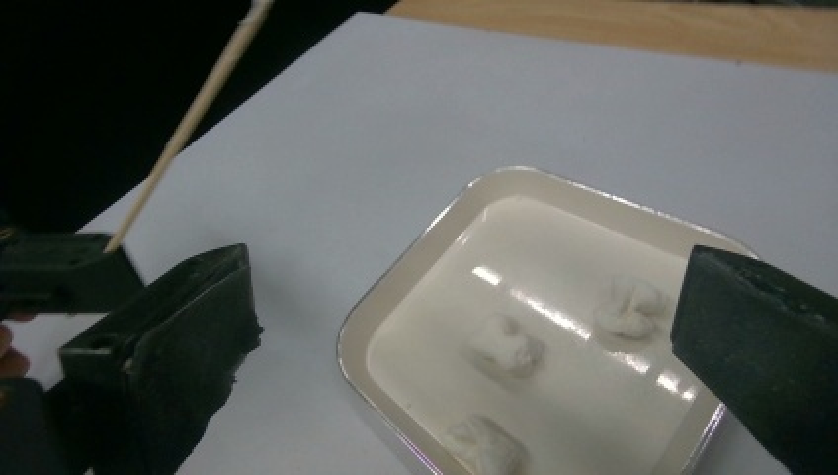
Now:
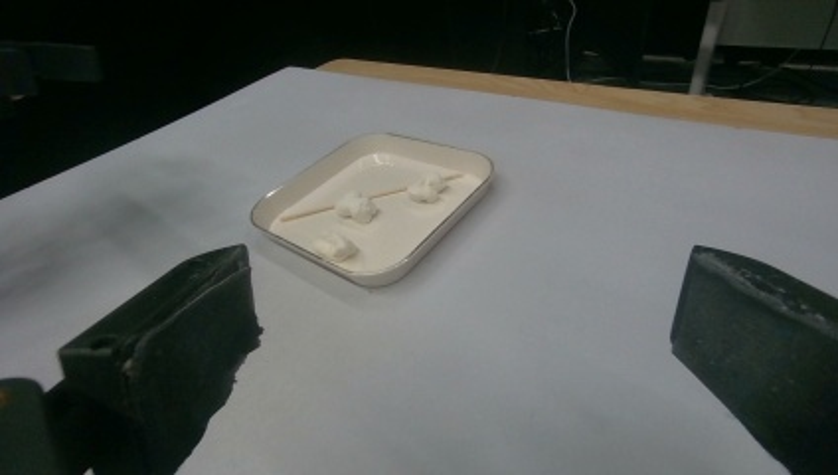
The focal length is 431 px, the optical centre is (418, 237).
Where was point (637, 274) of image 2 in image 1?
out of view
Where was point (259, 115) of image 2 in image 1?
[328, 106]
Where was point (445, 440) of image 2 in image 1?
out of view
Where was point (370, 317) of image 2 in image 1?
out of view
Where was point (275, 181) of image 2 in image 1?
[362, 244]
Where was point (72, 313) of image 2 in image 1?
out of view
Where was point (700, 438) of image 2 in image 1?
out of view
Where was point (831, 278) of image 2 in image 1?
out of view
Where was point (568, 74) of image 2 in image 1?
out of view
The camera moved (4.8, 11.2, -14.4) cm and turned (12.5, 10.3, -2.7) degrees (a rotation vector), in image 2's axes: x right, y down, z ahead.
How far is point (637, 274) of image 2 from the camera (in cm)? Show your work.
Same point in image 1: out of view, so can't triangulate
Depth by eye ≈ 24.3 cm
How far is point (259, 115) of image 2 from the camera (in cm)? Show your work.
Same point in image 1: (328, 106)
Lens distortion: small
With the camera's turn undone = (328, 106) rotated by (-12.5, -10.3, 2.7) degrees = (253, 194)
Disparity in y = 194 − 115 = 79 px
Pixels from centre = 194 − 237 = -43 px
Depth = (focal length × move down − pixels from centre × move ahead) ÷ disparity = (431 × 11.2 − (-43) × (-14.4)) ÷ 79 = (4827.2 − 619.2) ÷ 79 = 4208 ÷ 79 = 53.3 cm
